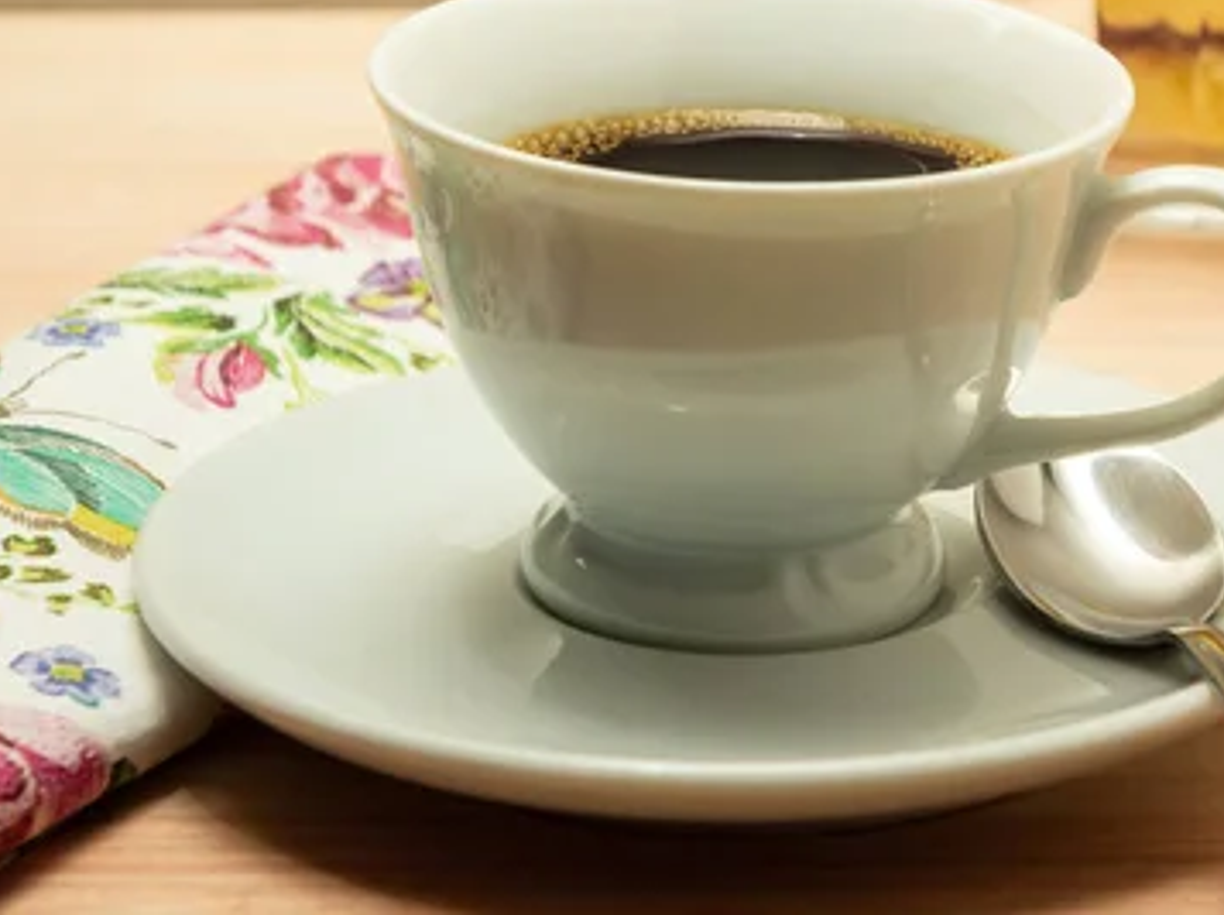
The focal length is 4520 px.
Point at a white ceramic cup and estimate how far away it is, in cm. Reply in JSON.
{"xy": [776, 293], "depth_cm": 51.0}
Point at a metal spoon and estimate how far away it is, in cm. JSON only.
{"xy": [1174, 591], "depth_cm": 53.6}
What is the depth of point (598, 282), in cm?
51.5
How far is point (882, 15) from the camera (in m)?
0.588
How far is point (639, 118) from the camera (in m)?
0.585
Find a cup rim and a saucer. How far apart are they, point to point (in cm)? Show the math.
Cup rim: at (752, 186), depth ~ 50.3 cm
Saucer: at (598, 724), depth ~ 51.1 cm
Difference across the image ~ 6.3 cm
Depth difference = 51.1 - 50.3 = 0.8 cm
Distance = sqrt(difference across the image**2 + depth difference**2) = sqrt(6.3**2 + 0.8**2) = 6.4 cm
